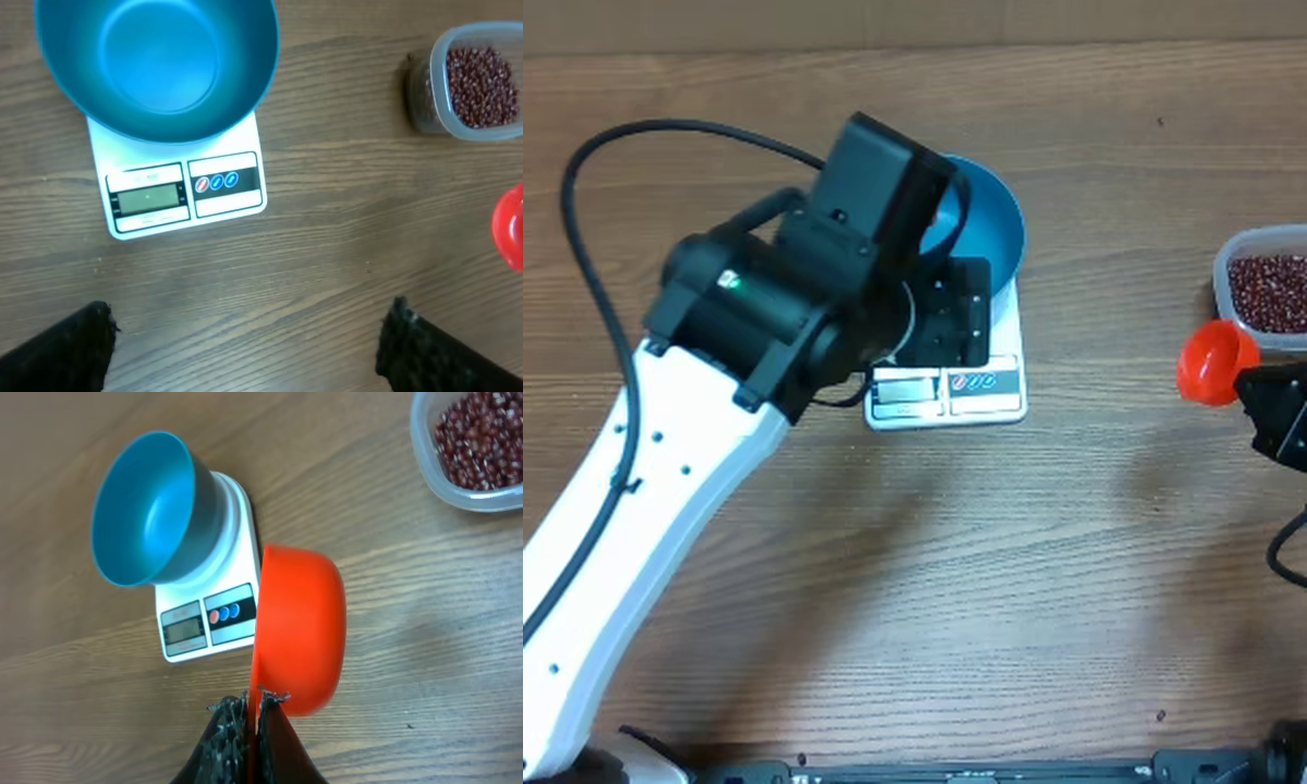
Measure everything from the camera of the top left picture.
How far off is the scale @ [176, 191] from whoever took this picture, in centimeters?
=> Around 32.7 cm.
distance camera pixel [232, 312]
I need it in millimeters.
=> Estimated at 362 mm.
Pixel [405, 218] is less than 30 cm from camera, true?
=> no
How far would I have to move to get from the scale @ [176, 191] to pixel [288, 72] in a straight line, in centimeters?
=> It's about 17.5 cm.
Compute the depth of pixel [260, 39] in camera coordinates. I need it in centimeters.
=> Maybe 28.4 cm.
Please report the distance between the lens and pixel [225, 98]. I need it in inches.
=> Close to 12.1 in.
